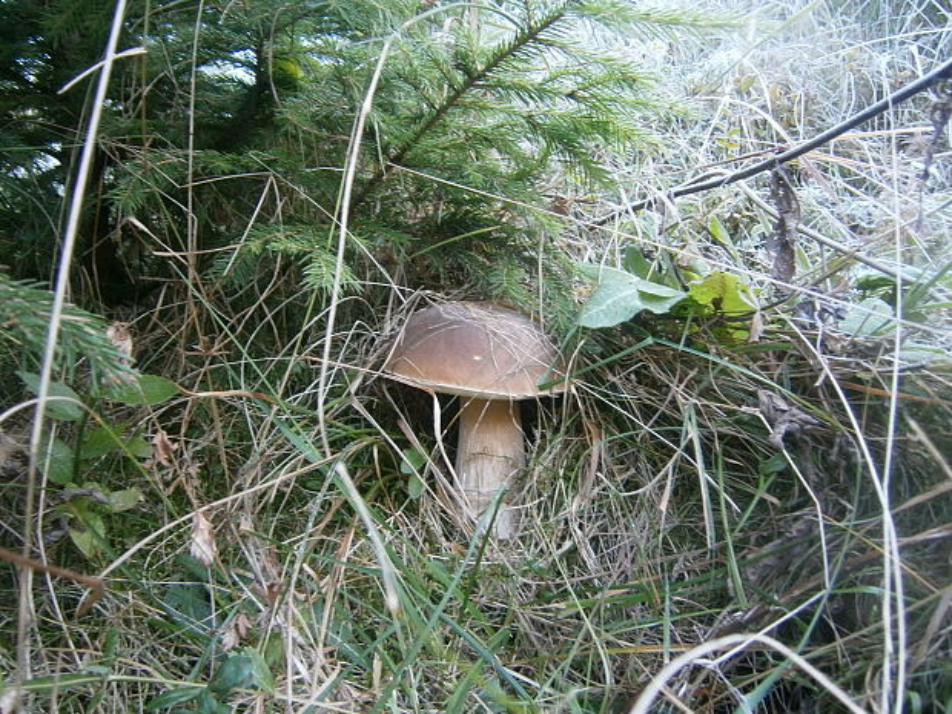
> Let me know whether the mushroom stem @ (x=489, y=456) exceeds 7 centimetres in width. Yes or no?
No
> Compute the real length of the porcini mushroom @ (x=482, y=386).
14.5 centimetres
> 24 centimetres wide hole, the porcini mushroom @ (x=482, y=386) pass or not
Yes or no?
Yes
